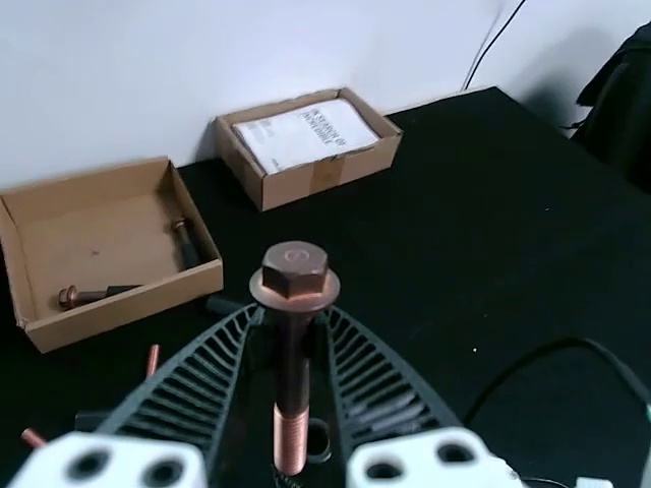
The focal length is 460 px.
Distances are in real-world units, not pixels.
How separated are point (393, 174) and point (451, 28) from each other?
24.1cm

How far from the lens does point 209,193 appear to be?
0.534 metres

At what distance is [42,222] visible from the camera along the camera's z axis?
46.7cm

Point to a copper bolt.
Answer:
[294, 351]

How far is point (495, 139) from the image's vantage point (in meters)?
0.684

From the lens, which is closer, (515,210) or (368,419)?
(368,419)

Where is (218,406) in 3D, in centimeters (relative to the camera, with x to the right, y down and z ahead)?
(-2.2, 3.2, 9.3)

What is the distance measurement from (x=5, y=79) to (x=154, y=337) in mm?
241

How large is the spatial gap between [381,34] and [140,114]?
0.317 m

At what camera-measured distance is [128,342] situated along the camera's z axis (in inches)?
15.72

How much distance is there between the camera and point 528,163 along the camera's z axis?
2.130 feet

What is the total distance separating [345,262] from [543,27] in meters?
0.607

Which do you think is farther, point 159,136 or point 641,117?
point 641,117

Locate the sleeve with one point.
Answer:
(317, 440)

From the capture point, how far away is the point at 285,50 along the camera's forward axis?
0.515 m

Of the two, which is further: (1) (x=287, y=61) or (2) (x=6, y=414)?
(1) (x=287, y=61)

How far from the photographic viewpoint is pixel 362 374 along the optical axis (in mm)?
98

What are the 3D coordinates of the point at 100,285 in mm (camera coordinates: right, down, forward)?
(-206, 34, 420)

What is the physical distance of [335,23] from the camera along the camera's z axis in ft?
1.747
